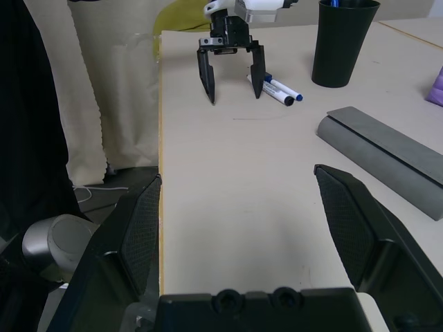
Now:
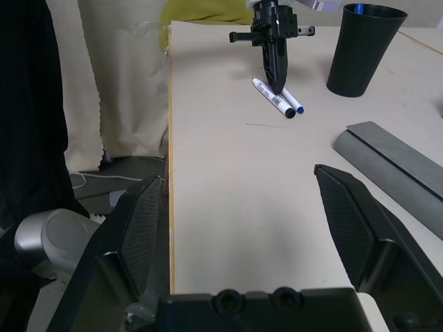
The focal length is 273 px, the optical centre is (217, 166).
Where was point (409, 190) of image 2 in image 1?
[388, 166]
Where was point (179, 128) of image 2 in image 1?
[170, 128]
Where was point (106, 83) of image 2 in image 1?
[106, 97]
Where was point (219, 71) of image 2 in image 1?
hidden
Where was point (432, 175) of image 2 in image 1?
[409, 150]
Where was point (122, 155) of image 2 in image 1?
[126, 166]
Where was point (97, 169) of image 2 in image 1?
[101, 182]
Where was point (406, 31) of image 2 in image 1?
[390, 22]
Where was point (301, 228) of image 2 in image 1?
[286, 208]
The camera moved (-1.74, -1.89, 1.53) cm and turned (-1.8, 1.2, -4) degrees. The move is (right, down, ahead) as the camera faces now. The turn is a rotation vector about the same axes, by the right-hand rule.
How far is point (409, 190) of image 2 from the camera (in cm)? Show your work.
Same point in image 1: (388, 166)
Lens distortion: small
With the camera's turn undone = (388, 166) rotated by (1.8, -1.2, 4) degrees = (380, 169)
Disparity in x = 380 - 409 = -29 px
Pixels from centre = 380 - 217 = 163 px
Depth = (focal length · move right - pixels from centre · move ahead) / disparity = (273 · (-1.74) - 163 · 1.53) / (-29) = (-475.02 - 249.39) / (-29) = -724.41 / (-29) = 25.0 cm
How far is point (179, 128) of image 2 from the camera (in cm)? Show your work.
Same point in image 1: (170, 128)
Lens distortion: small
With the camera's turn undone = (170, 128) rotated by (1.8, -1.2, 4) degrees = (167, 116)
Disparity in x = 167 - 179 = -12 px
Pixels from centre = 167 - 217 = -50 px
Depth = (focal length · move right - pixels from centre · move ahead) / disparity = (273 · (-1.74) - (-50) · 1.53) / (-12) = (-475.02 - (-76.5)) / (-12) = -398.52 / (-12) = 33.2 cm
